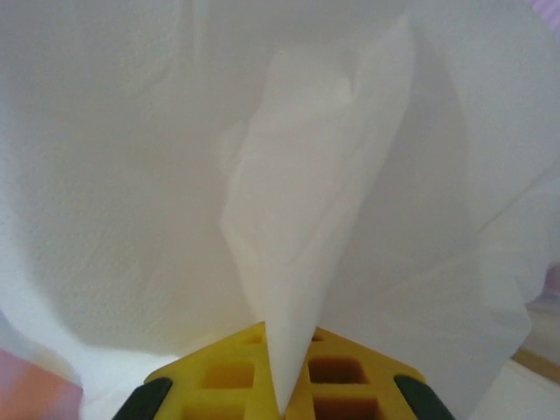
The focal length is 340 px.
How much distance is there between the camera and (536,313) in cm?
44.8

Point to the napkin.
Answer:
(289, 175)

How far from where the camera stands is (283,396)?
0.203ft

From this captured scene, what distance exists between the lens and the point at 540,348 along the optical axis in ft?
1.351

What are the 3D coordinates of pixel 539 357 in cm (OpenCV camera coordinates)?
(28.8, 16.0, 37.2)

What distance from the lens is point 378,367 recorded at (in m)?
0.066

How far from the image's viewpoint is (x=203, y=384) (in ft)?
0.213

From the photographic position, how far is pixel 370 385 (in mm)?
60

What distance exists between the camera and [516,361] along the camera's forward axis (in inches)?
14.61

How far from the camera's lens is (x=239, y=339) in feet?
0.258

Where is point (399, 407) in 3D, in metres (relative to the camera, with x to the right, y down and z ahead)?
(0.019, 0.031, 0.054)

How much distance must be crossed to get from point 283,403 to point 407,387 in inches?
0.85
